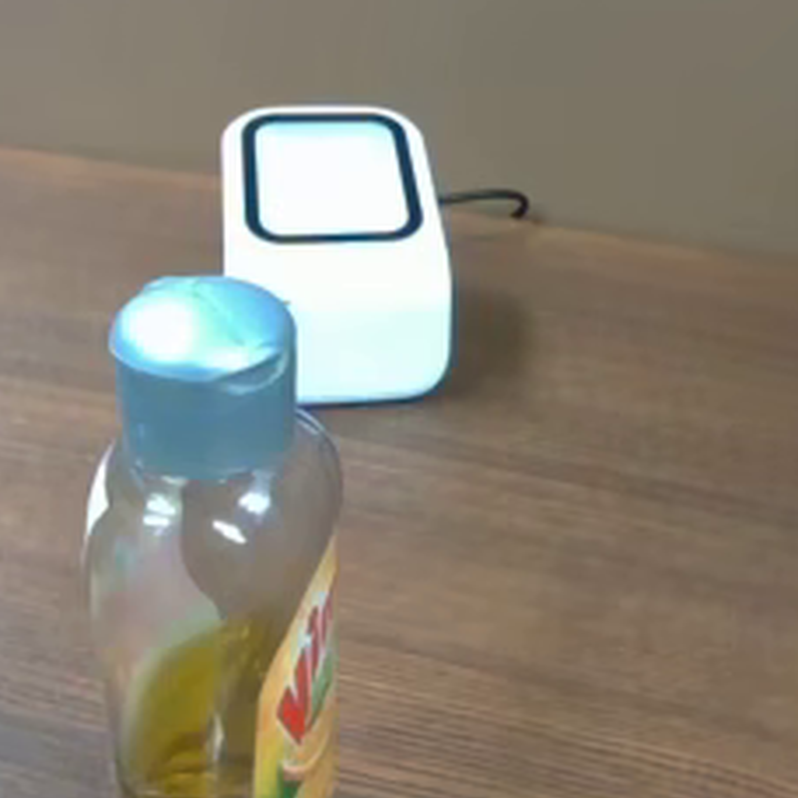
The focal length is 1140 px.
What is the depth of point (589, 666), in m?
0.344
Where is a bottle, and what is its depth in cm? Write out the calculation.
Pixel: (215, 530)
Edge pixels: (92, 590), (330, 586)
Apparent span = sqrt((330 - 92)^2 + (590 - 586)^2) = 238 px
True span ≈ 4.2 cm
Depth = focal length * true span / apparent span = 1140 * 4.2 / 238 = 20.1 cm
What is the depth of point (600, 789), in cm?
30.4
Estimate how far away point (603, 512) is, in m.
0.412
